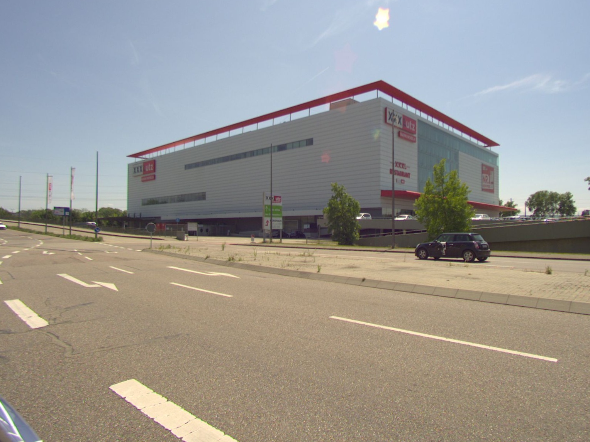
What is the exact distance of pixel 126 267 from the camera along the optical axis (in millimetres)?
14941

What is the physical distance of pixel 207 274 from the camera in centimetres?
1281

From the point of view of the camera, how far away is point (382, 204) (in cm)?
7543

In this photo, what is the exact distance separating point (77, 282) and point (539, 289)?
36.7 ft

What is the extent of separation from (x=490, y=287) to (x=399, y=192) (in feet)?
217

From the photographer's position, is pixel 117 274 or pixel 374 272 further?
pixel 117 274

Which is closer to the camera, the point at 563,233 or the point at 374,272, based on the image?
the point at 374,272

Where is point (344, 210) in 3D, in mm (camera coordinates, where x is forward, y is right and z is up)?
(41687, 5456, 1102)

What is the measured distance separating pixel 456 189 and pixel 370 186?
142 ft

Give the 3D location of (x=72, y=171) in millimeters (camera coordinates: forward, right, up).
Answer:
(64401, -36332, 7957)

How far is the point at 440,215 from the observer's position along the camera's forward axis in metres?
32.8

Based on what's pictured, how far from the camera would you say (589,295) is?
22.2 feet

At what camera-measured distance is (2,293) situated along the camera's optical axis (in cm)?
897

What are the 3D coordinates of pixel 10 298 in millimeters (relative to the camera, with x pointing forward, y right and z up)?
(8319, -5957, -1575)

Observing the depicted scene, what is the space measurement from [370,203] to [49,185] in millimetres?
61868

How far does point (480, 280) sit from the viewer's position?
9.25 metres

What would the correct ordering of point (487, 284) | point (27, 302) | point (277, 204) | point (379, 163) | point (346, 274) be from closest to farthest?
point (27, 302)
point (487, 284)
point (346, 274)
point (277, 204)
point (379, 163)

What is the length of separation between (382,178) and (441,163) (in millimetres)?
42389

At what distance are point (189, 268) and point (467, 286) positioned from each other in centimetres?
1013

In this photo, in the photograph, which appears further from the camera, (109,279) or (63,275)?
(63,275)

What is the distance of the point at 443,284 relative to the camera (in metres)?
8.47

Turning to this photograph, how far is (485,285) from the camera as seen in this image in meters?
8.22

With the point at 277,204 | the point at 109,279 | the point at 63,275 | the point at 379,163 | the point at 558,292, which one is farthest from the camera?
the point at 379,163
